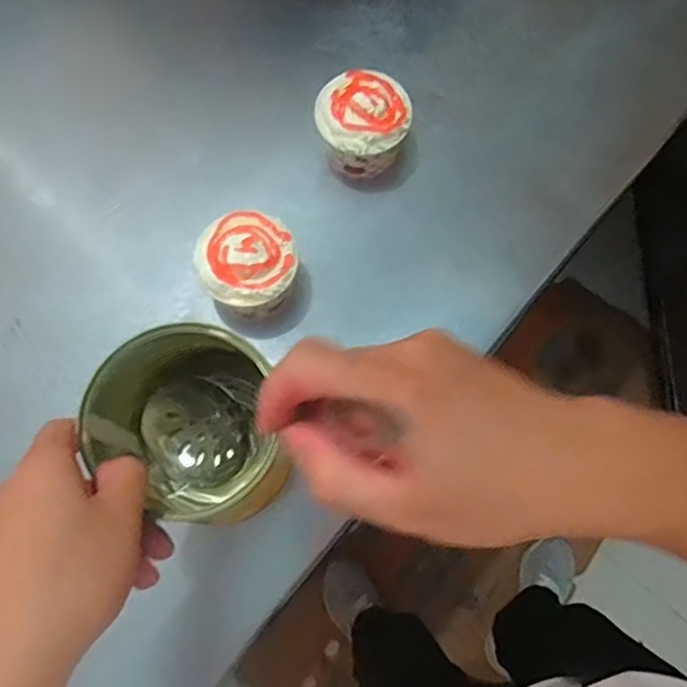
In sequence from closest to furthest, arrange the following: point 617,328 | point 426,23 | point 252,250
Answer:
point 252,250
point 426,23
point 617,328

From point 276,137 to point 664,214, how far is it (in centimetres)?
79.8

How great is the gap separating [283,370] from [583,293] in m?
1.256

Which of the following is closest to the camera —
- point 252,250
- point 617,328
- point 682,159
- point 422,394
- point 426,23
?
point 422,394

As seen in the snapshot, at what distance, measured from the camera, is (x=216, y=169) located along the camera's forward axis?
665 mm

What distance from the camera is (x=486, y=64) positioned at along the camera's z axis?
1.957 feet

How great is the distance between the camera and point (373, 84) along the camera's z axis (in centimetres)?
51.9

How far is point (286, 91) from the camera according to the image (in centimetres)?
62.8

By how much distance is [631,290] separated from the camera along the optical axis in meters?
1.361

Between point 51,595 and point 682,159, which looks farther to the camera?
point 682,159

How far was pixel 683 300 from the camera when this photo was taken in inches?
46.67

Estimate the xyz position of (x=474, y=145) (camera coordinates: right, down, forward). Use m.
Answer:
(0.122, -0.184, 0.571)

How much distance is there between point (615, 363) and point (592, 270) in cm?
22.8

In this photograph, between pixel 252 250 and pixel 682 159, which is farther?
pixel 682 159

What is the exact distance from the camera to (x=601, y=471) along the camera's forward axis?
0.727 ft

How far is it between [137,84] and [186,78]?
53 millimetres

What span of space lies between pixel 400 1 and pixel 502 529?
0.569 metres

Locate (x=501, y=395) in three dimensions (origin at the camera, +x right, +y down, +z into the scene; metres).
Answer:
(0.057, 0.019, 0.224)

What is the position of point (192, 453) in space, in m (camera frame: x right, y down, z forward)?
(-0.096, 0.069, 0.390)

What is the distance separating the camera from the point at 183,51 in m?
0.640

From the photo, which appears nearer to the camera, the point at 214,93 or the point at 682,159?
the point at 214,93

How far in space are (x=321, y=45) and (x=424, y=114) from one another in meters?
0.127

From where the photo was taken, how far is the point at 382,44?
595mm
